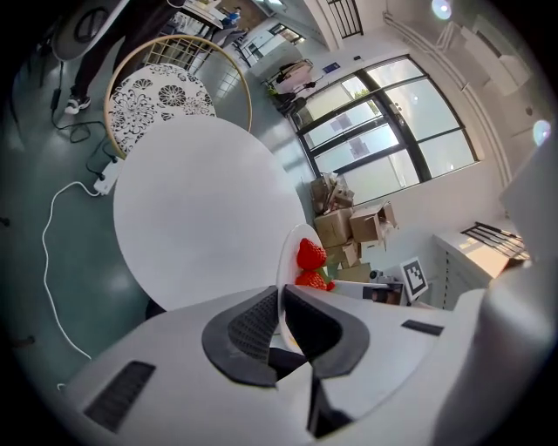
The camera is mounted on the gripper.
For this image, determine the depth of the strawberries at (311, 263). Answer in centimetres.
14 centimetres
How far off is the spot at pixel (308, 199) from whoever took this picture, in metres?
2.60 metres
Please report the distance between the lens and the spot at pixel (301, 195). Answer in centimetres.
243 centimetres
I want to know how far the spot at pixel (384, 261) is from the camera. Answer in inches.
103 inches
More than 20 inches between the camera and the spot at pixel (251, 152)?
nope
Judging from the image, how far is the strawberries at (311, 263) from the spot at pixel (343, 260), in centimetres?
233 centimetres
